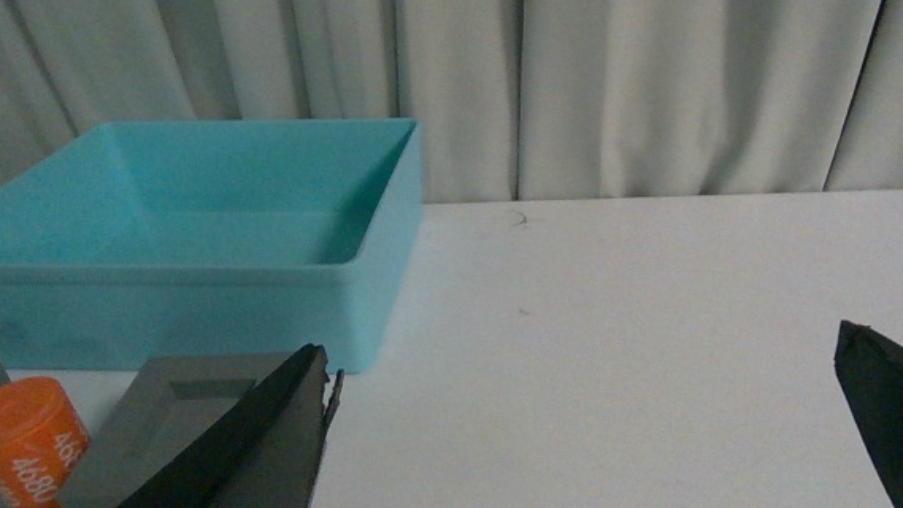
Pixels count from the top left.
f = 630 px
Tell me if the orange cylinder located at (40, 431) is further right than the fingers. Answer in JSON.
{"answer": false}
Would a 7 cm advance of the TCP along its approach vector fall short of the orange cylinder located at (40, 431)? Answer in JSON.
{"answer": true}
